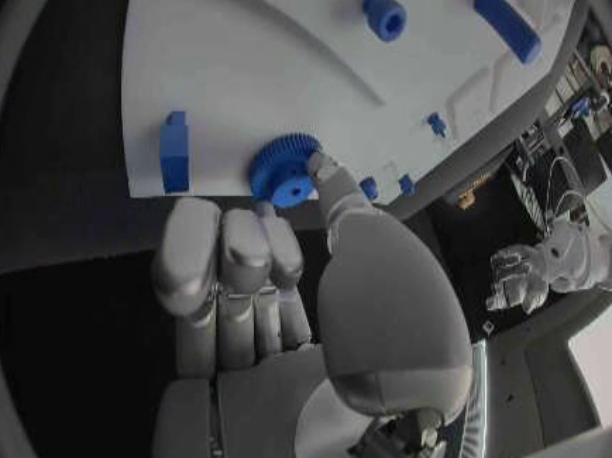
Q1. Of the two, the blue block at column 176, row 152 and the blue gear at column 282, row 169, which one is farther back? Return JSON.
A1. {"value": "blue gear"}

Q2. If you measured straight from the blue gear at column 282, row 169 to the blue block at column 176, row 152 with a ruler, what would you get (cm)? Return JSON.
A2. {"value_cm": 6.8}

